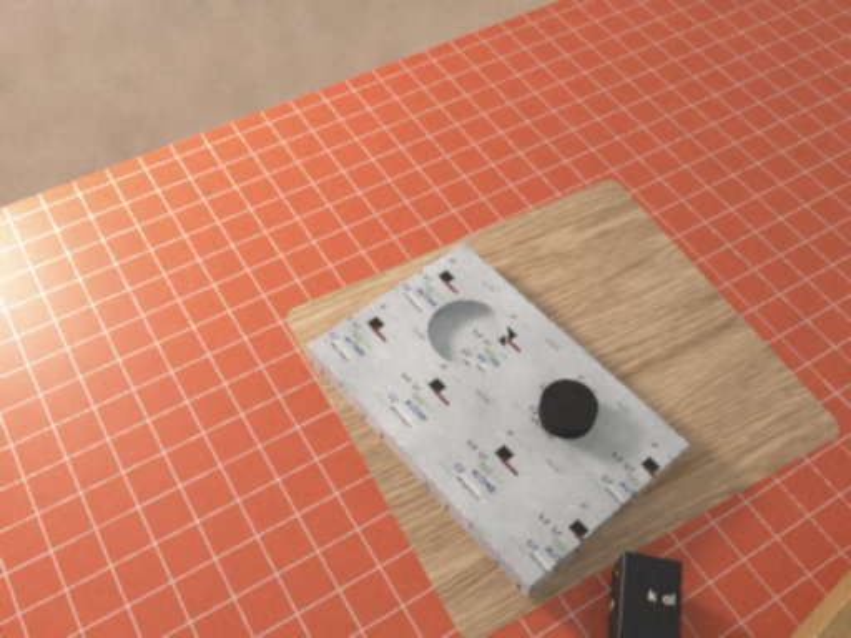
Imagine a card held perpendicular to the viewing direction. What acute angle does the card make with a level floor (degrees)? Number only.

35

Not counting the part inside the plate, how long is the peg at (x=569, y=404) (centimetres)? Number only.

1.2

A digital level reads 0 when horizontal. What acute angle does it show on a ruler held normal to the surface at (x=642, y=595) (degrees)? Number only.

90

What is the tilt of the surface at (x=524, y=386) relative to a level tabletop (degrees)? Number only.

0

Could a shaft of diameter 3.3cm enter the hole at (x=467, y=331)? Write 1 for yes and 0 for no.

1

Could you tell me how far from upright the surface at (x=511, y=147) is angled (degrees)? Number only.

90

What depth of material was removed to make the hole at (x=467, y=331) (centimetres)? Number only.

0.9

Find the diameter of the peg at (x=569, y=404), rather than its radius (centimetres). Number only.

3.6

